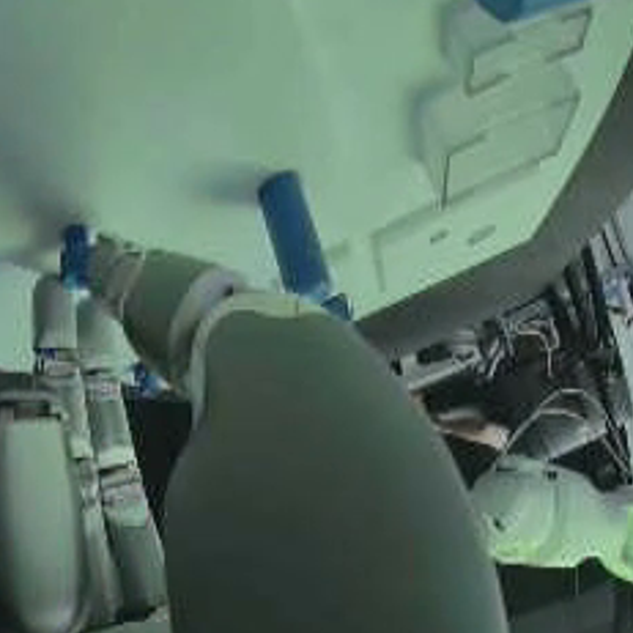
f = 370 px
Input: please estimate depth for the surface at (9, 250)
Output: The surface at (9, 250) lies at roughly 10.6 centimeters from the camera.
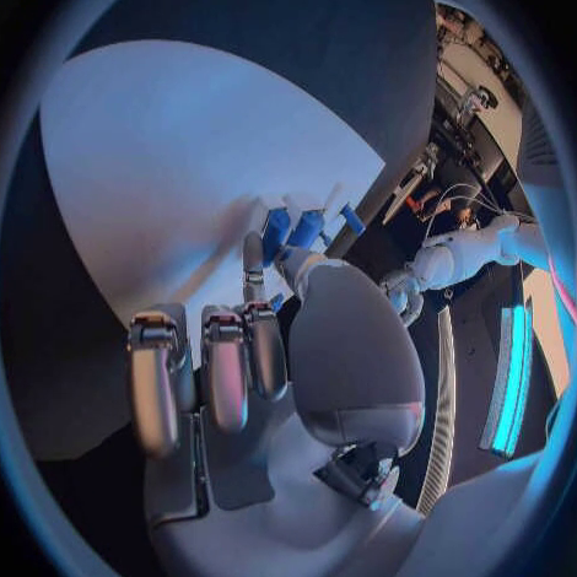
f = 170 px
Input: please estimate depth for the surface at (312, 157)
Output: The surface at (312, 157) lies at roughly 12.2 centimeters from the camera.
